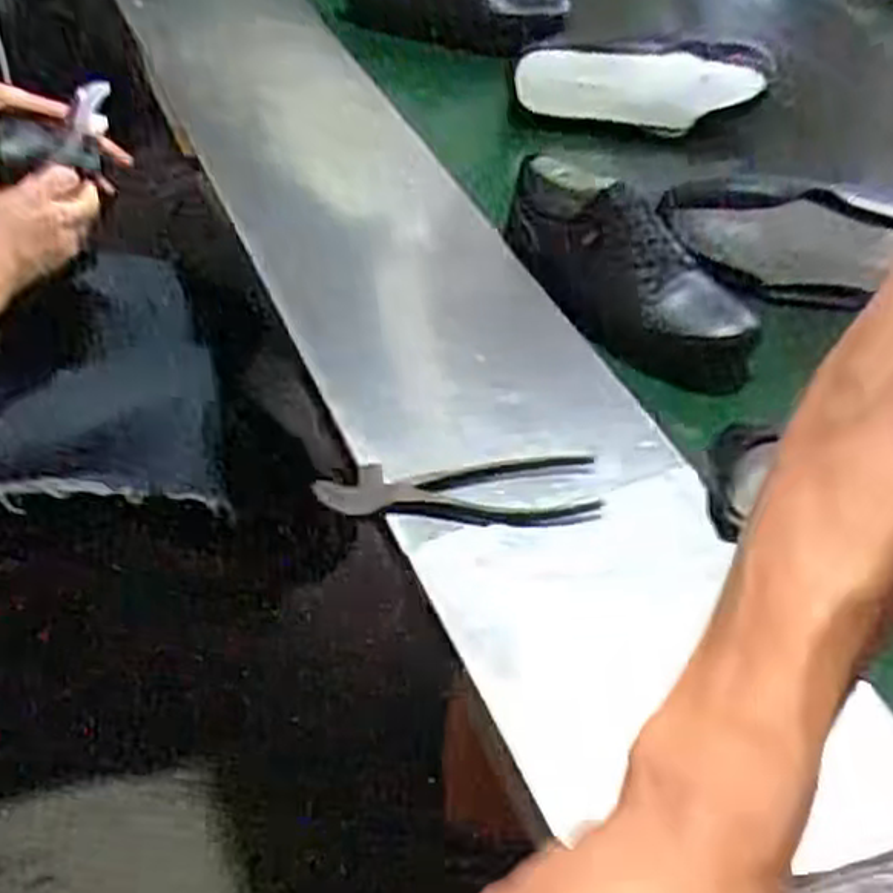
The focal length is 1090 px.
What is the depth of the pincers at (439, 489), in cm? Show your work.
Endpoints: (332, 511), (598, 498)
True size ≈ 18.7 cm
Size in the image = √((598 - 332)² + (511 - 498)²) = 266 px
Distance from the camera = focal length × true size / size in the image = 1090 × 18.7 / 266 = 76.6 cm
